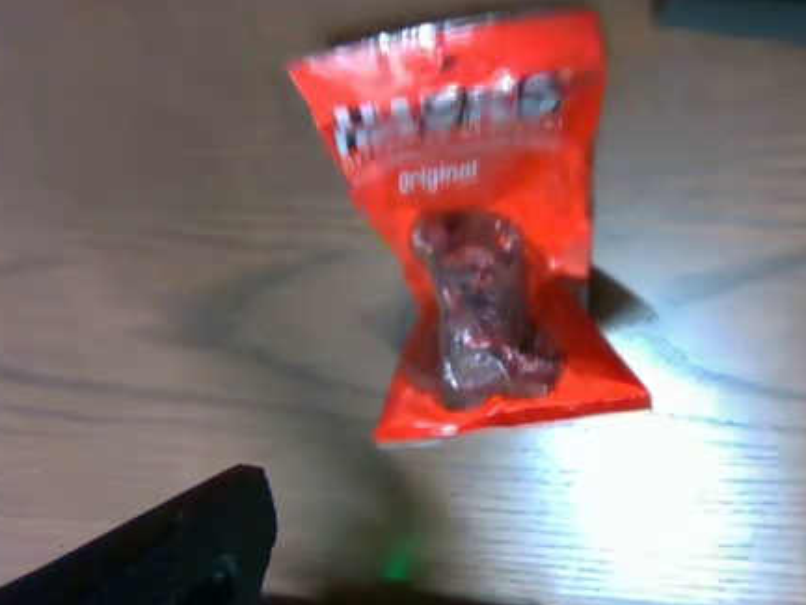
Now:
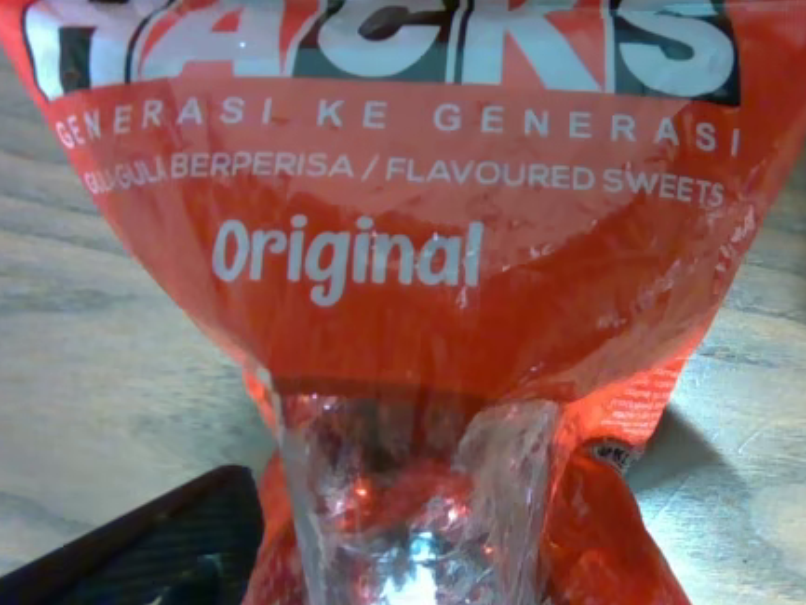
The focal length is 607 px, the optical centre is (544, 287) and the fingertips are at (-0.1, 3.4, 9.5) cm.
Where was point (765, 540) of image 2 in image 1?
[675, 345]
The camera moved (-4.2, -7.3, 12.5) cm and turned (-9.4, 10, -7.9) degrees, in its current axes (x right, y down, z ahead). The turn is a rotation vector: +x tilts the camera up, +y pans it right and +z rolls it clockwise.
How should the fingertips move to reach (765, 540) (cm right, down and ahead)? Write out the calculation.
In image 1: (675, 345)
Lens distortion: small
Corrected for the turn = (675, 345) rotated by (9.4, -10, 7.9) degrees = (565, 255)
Disparity in y = 255 - 540 = -285 px
Pixels from centre = 255 - 287 = -32 px
Depth = (focal length * move down - pixels from centre * move ahead) / disparity = (607 * (-7.3) - (-32) * 12.5) / (-285) = (-4431.1 - (-400)) / (-285) = -4031.1 / (-285) = 14.1 cm
Right of the camera = (x - centre x) * depth / focal length = (765 - 544) * 14.1 / 607 = 5.1 cm
Down from the camera = (y - centre y) * depth / focal length = (540 - 287) * 14.1 / 607 = 5.9 cm
From the fingertips = (right, down, depth) - fingertips = (5.1, 5.9, 14.1) - (-0.1, 3.4, 9.5) = (5.2, 2.5, 4.6) cm
Between the fingers? no
